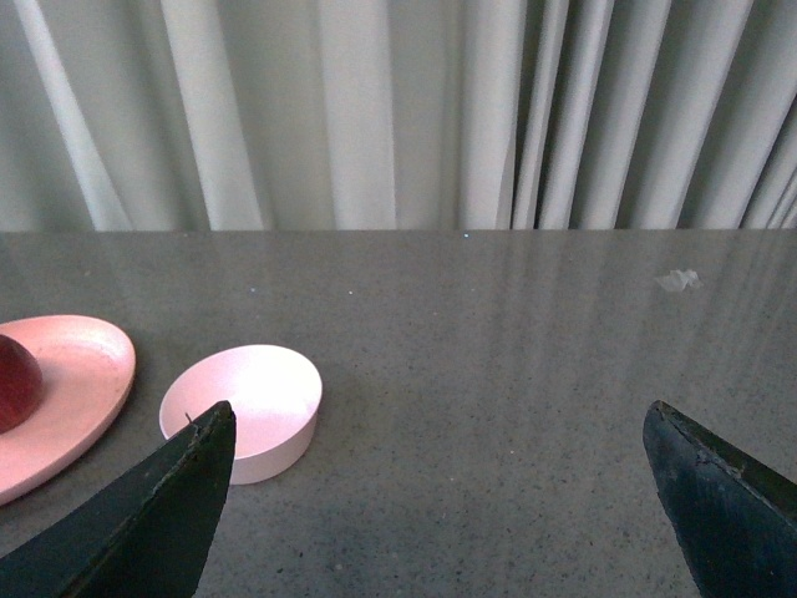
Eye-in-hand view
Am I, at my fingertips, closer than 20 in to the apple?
yes
